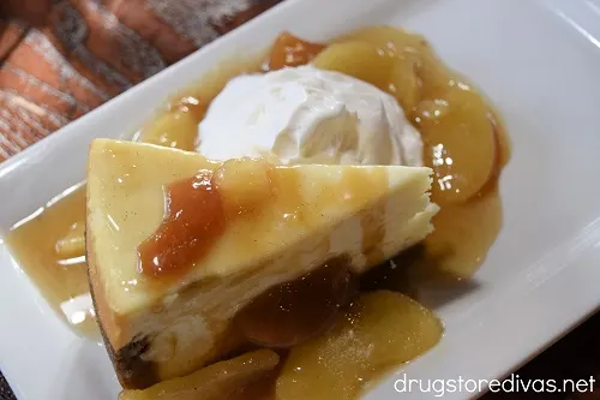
Across, is the slice of cheesecake near column 223, row 243 bigger than 30 millimeters? (Y/N)
Answer:
Y
Please report the distance between the lens and the slice of cheesecake near column 223, row 243. Use mm.
Answer:
about 279 millimeters
How wide does the cooked apple slice near column 457, row 144 measure (mm)?
Answer:
about 24 millimeters
What's the camera depth reading for the whipped cream dollop near column 307, row 120 (mm)?
Answer:
about 319 millimeters
What's the real length of the slice of cheesecake near column 223, row 243, longest dimension (mm)?
Answer:
about 99 millimeters
Work out how far the cooked apple slice near column 457, row 144 is from the camera's viewpoint. Use mm.
Answer:
about 342 millimeters
I want to know how far the whipped cream dollop near column 307, row 120 is from the slice of cheesecake near column 223, row 243. Use mm.
Answer:
about 59 millimeters
Let me know the length of the whipped cream dollop near column 307, row 120. Use mm.
Answer:
about 69 millimeters
